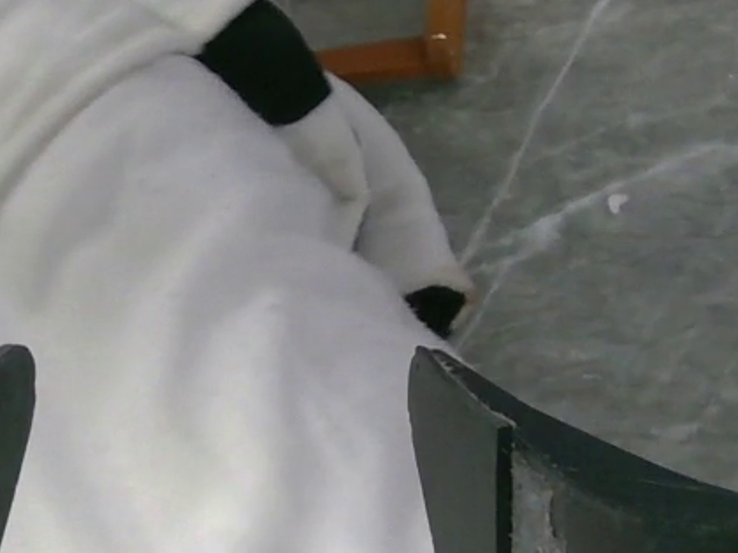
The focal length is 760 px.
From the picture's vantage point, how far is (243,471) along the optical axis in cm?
19.5

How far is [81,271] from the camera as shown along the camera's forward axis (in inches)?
8.56

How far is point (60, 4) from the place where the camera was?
10.60 inches

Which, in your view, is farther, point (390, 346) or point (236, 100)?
point (236, 100)

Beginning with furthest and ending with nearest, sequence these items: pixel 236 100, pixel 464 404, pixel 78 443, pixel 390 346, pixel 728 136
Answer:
pixel 728 136
pixel 236 100
pixel 390 346
pixel 78 443
pixel 464 404

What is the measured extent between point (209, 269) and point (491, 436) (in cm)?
13.3

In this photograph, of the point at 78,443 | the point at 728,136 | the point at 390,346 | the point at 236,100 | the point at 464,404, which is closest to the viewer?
the point at 464,404

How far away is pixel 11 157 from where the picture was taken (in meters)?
0.229

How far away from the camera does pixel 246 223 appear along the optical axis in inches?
9.03

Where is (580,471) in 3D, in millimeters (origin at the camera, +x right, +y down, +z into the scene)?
(23, 21, 88)

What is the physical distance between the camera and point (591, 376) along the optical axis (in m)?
0.346

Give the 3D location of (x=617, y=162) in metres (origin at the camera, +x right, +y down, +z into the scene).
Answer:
(0.113, -0.053, 0.373)

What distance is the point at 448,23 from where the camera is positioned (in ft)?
1.258

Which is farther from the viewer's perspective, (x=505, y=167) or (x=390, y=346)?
(x=505, y=167)

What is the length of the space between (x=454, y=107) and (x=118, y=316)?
0.247 metres

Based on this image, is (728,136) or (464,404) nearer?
(464,404)

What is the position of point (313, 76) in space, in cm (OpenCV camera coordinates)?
(-2.3, -8.0, 30.4)

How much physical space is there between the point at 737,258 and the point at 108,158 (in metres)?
0.262

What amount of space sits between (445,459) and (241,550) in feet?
0.291

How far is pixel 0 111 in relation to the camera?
238 millimetres

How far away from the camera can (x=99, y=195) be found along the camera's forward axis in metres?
0.227

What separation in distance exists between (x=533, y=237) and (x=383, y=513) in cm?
20.6

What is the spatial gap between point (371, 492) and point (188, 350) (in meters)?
0.062
